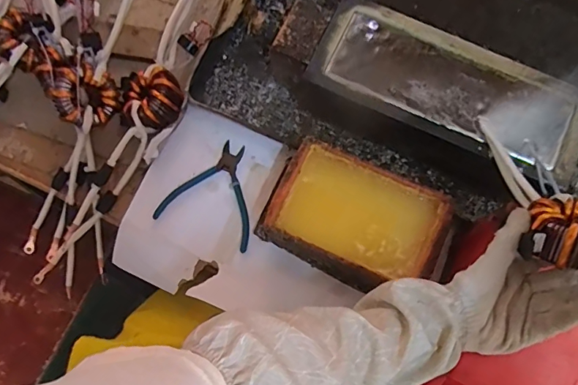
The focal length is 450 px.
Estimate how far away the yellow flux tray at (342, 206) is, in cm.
56.7
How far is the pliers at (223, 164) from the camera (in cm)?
60.0
